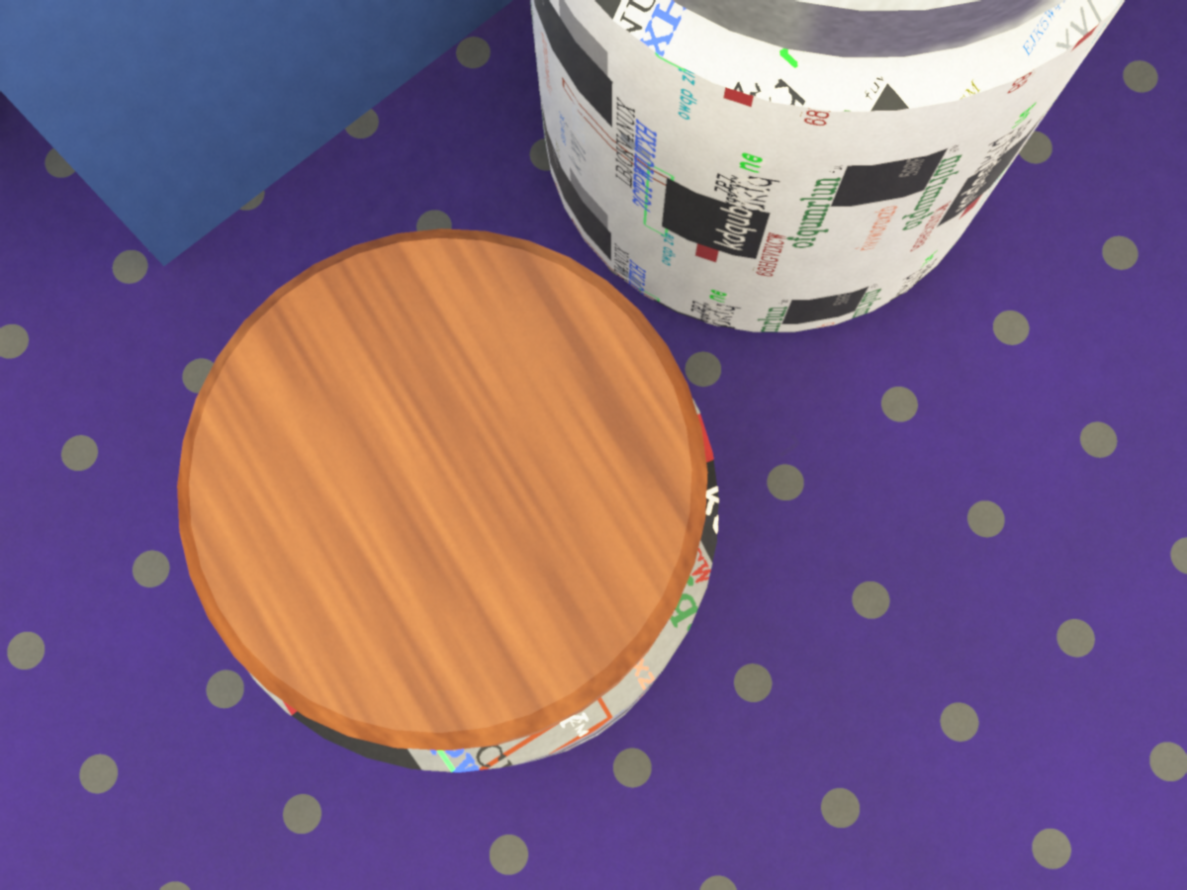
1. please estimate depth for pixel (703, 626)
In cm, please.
25.9
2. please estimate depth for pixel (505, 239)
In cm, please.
17.2
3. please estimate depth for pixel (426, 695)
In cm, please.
16.0
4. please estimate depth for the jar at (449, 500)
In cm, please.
16.4
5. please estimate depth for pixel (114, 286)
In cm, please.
27.4
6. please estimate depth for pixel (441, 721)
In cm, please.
15.9
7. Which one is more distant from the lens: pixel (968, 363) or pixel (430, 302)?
pixel (968, 363)
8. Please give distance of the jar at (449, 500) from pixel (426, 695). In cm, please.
2.3
